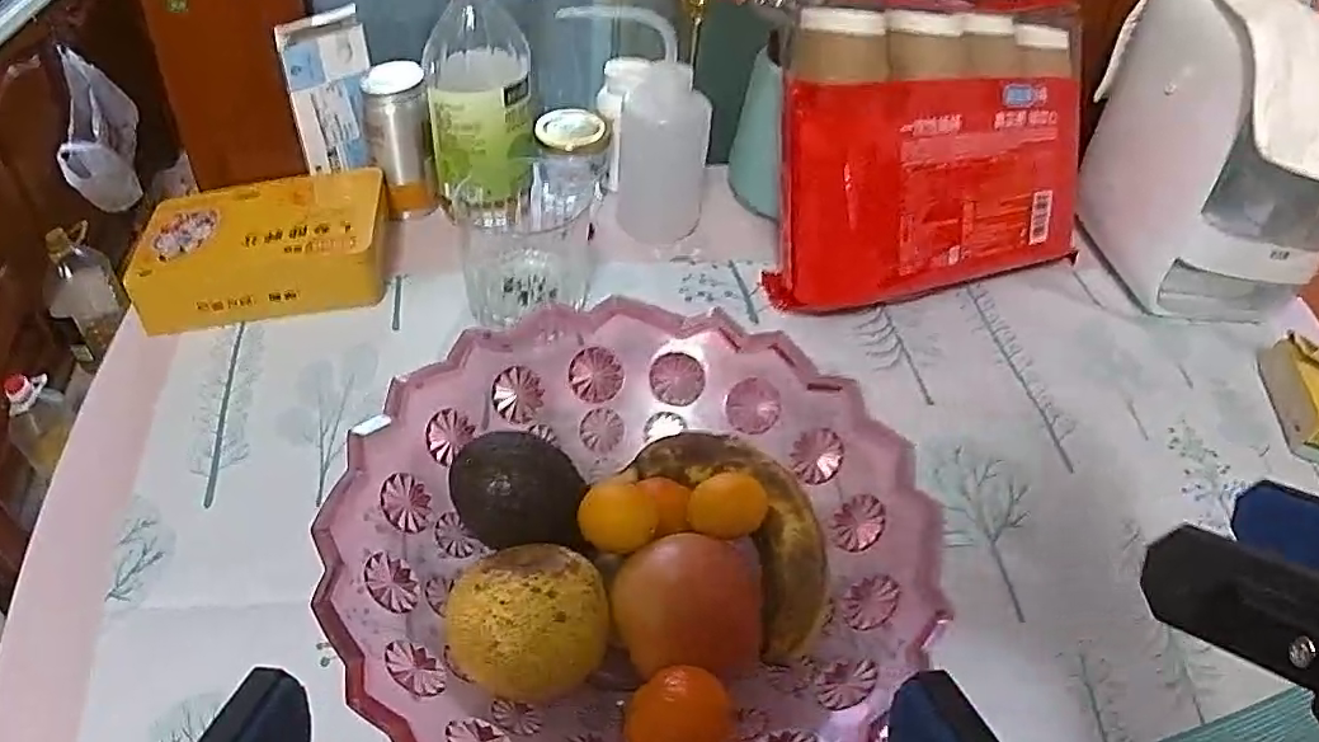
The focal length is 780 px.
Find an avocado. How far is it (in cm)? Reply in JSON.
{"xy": [519, 485], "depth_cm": 34.7}
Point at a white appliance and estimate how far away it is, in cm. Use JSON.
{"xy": [1204, 228], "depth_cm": 43.8}
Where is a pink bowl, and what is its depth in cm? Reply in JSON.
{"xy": [611, 377], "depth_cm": 41.6}
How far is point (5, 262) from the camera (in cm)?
115.2
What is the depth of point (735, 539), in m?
0.351
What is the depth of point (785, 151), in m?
0.452
